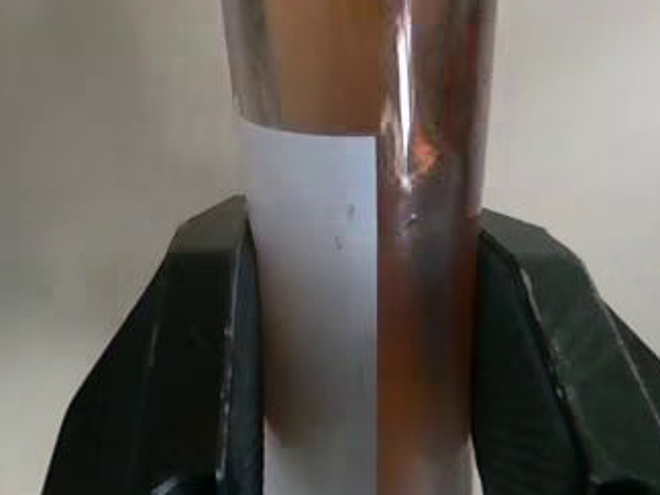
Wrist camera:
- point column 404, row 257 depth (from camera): 8 cm
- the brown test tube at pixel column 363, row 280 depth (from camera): 8 cm
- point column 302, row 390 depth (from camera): 8 cm
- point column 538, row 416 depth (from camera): 7 cm
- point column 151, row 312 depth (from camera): 7 cm
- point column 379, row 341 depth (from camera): 8 cm
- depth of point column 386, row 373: 8 cm
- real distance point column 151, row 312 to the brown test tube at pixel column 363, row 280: 2 cm
